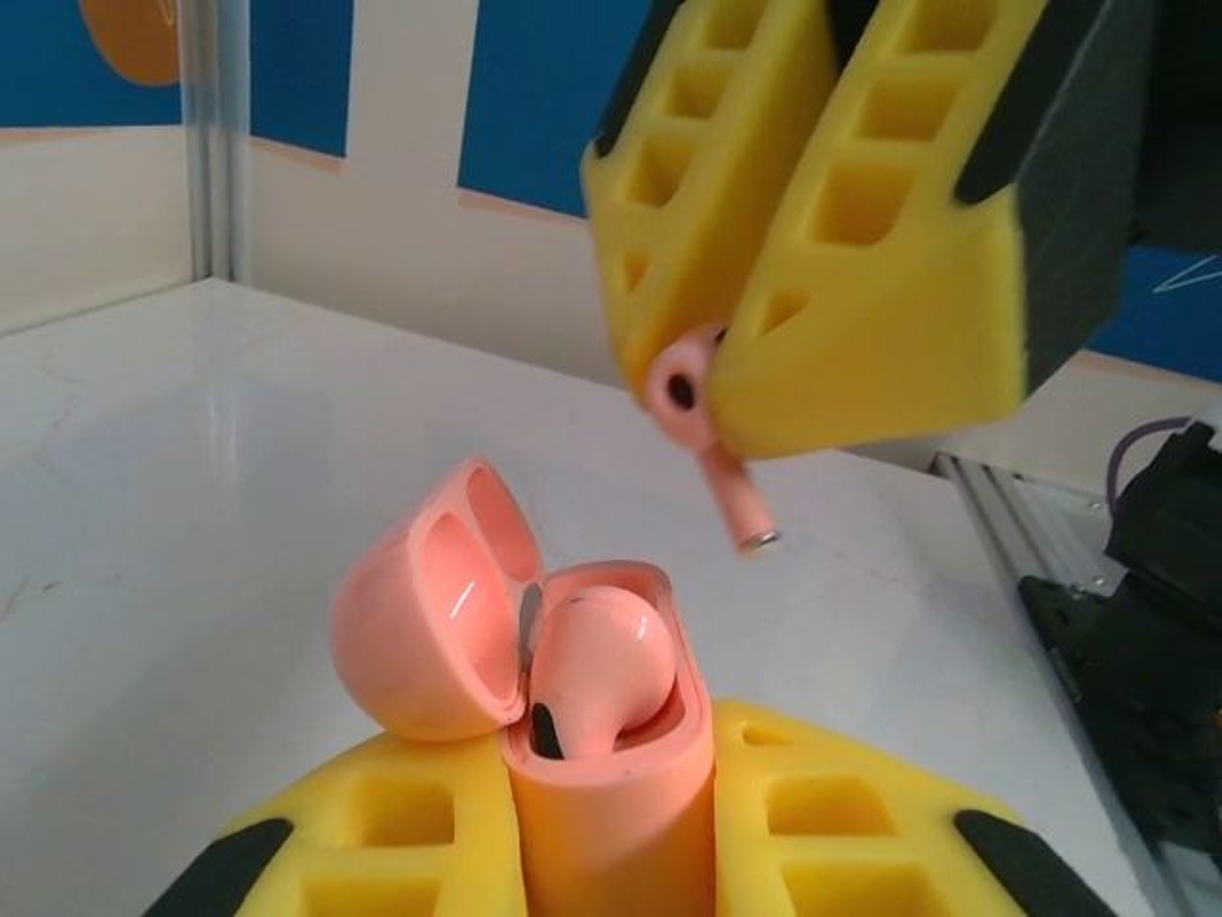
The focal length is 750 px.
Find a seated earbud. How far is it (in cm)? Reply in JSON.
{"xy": [604, 669], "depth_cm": 7.1}
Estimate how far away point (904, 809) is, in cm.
6.2
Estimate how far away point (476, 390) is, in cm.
60.4
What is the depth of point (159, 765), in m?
0.26
